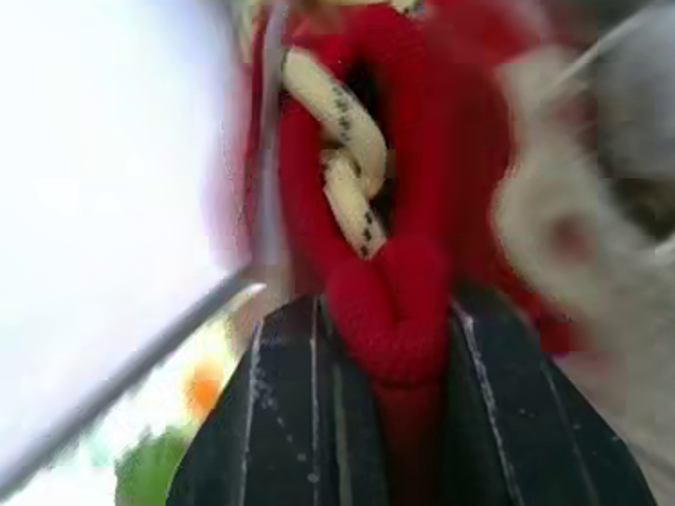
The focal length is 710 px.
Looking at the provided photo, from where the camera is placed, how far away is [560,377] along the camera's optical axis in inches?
2.75

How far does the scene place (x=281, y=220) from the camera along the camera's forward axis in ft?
0.302

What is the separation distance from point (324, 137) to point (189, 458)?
0.145ft

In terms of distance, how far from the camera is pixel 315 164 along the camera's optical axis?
9.0 centimetres

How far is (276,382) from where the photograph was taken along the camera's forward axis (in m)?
0.068

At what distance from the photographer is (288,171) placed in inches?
3.52

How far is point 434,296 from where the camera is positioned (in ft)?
0.244

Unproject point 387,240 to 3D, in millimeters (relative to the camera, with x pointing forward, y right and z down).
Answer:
(82, 6, -1)

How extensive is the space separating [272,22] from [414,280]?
0.166 feet

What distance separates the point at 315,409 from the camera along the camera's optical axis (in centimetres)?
6.6

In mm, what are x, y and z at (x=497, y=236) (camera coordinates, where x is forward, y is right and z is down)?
(103, 23, -2)

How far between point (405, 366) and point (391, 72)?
0.125 ft

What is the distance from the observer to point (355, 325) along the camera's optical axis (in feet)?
0.236

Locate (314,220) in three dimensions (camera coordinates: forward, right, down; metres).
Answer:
(0.086, -0.003, -0.004)

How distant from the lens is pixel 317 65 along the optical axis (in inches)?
3.56
